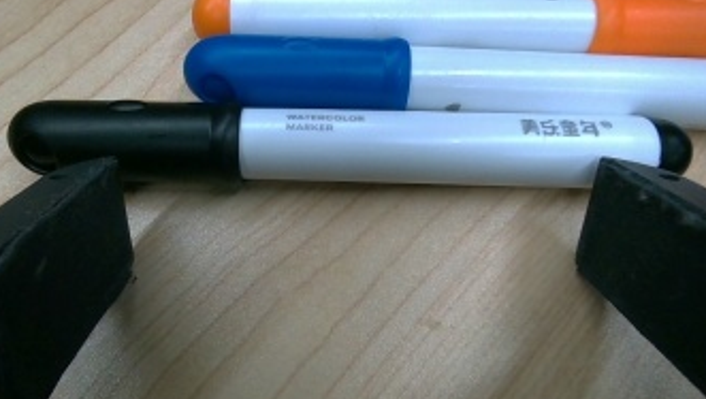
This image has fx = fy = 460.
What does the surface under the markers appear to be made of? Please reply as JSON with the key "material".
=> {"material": "wood"}
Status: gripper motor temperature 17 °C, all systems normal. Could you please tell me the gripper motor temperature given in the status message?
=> The gripper motor temperature is 17 °C.
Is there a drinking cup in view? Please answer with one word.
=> No
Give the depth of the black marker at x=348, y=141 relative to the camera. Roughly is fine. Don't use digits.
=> Three inches.
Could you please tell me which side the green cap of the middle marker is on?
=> Its cap is blue, on the left.
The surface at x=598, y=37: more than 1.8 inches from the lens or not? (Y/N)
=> Y.
